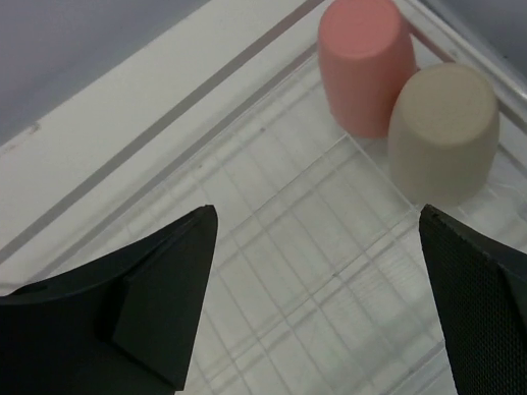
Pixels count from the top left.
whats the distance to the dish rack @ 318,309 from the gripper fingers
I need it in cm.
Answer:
22.8
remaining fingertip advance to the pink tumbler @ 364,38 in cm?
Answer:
13.6
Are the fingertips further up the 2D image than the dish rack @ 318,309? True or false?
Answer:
True
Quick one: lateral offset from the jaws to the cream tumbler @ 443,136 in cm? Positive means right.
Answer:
+6.9
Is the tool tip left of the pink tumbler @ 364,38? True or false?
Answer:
True
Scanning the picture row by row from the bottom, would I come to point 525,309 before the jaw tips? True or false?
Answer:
True
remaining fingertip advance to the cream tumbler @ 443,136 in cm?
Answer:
6.8
